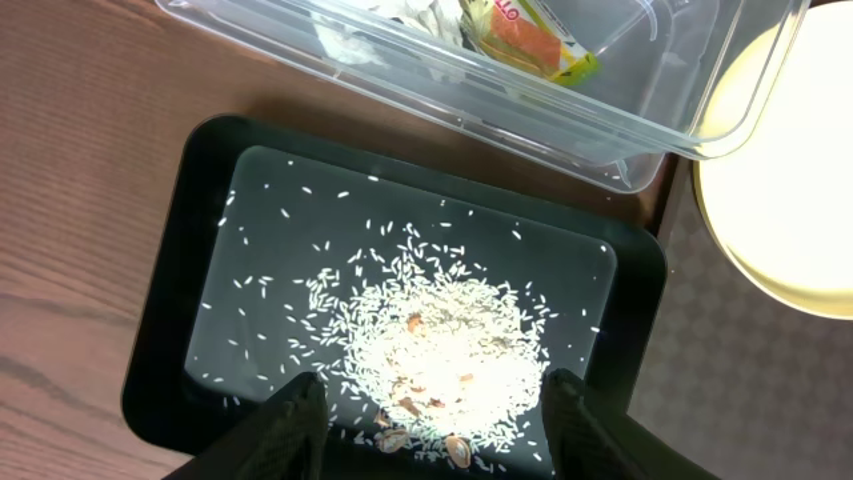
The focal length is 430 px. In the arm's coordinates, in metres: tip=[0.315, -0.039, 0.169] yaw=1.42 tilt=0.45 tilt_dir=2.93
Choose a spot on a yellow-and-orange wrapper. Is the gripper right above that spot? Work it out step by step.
Yellow-and-orange wrapper: at (513, 28)
Going straight down, the gripper lands at: (419, 292)
Error right in the image ≈ 0.054 m
Error up in the image ≈ 0.157 m
Image right, in the arm's axes = (cos(yaw), sin(yaw)) = (cos(1.42), sin(1.42)) = (0.150, 0.989)
Image up, in the arm's axes = (-sin(yaw), cos(yaw)) = (-0.989, 0.150)
Move = error right * image right + error up * image up = 0.054 * (0.150, 0.989) + 0.157 * (-0.989, 0.150) = (-0.147, 0.077) m
Goal = tip + move = (0.315, -0.039) + (-0.147, 0.077) = (0.168, 0.038) m
Distance to move = sqrt((-0.147)^2 + 0.077^2) = 0.166 m
Lined up (within 0.02 m)? 0.166 >= 0.02, so no
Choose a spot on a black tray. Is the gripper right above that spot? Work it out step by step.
Black tray: at (176, 415)
Going straight down, the gripper lands at: (419, 292)
Error right in the image ≈ -0.146 m
Error up in the image ≈ -0.076 m
Image right, in the arm's axes = (cos(yaw), sin(yaw)) = (cos(1.42), sin(1.42)) = (0.150, 0.989)
Image up, in the arm's axes = (-sin(yaw), cos(yaw)) = (-0.989, 0.150)
Move = error right * image right + error up * image up = -0.146 * (0.150, 0.989) + (-0.076) * (-0.989, 0.150) = (0.053, -0.156) m
Goal = tip + move = (0.315, -0.039) + (0.053, -0.156) = (0.368, -0.195) m
Distance to move = sqrt(0.053^2 + (-0.156)^2) = 0.165 m
Lined up (within 0.02 m)? 0.165 >= 0.02, so no
